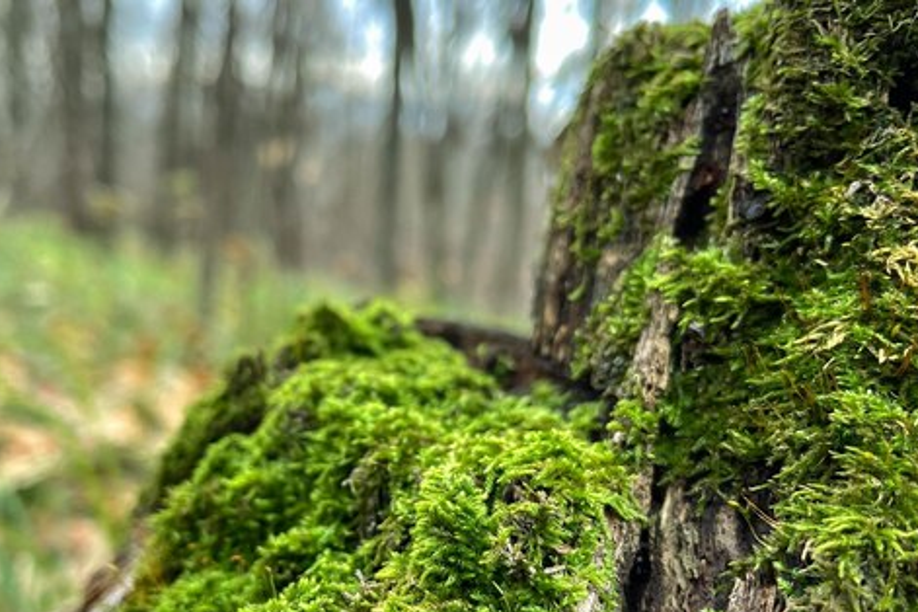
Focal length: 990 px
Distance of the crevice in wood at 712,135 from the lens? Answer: Around 384 millimetres.
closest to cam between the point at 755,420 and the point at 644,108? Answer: the point at 755,420
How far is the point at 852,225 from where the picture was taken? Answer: Estimated at 343 millimetres.
